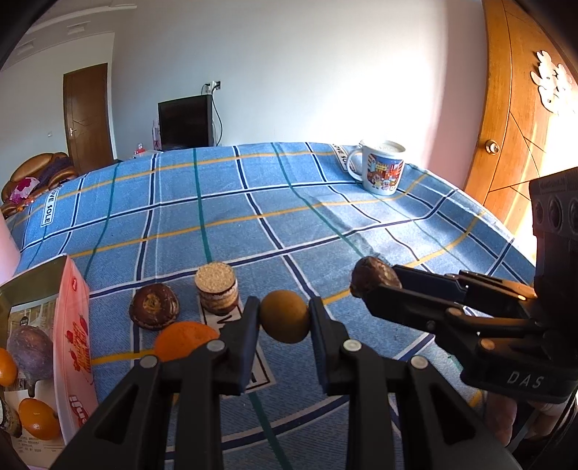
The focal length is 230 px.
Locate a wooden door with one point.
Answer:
(517,117)

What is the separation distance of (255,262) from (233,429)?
15.7 cm

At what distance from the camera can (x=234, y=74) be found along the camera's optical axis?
123.6cm

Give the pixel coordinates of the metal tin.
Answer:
(76, 341)

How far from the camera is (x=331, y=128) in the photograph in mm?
1118

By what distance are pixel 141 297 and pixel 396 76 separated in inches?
47.92

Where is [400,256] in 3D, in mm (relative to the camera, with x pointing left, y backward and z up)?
(-134, -244, -25)

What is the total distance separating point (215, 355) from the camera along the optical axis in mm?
68

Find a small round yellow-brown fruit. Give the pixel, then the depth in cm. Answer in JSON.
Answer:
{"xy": [284, 316], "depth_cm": 10.2}

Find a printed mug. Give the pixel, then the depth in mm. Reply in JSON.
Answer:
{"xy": [382, 166], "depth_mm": 375}

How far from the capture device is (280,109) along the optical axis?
1.216m

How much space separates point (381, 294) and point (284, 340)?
2.18 inches

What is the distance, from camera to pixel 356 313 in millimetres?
177

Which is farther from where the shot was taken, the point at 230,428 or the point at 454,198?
the point at 454,198

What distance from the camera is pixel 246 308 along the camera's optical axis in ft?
0.341

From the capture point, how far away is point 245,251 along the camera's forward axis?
0.235 metres

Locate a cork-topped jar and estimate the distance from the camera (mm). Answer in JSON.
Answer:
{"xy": [216, 287], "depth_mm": 156}

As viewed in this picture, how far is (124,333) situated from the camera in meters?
0.132

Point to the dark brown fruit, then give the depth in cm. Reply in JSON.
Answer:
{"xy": [371, 276], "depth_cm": 11.8}

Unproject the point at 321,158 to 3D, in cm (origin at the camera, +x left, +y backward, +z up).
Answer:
(-6.6, -44.0, 15.8)

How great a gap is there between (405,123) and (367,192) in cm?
77.7

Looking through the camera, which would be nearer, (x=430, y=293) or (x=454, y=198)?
(x=430, y=293)

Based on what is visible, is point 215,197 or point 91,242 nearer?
point 91,242
